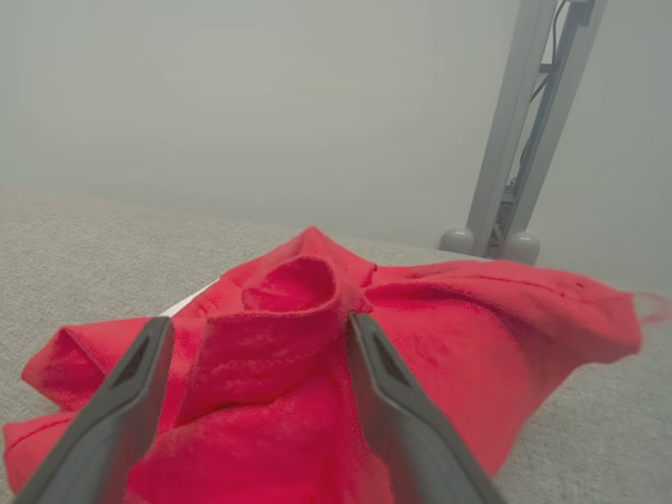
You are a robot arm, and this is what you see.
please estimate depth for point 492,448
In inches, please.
5 inches
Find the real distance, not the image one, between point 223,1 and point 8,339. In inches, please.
18 inches
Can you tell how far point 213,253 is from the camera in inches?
11 inches
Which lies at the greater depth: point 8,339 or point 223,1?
point 223,1
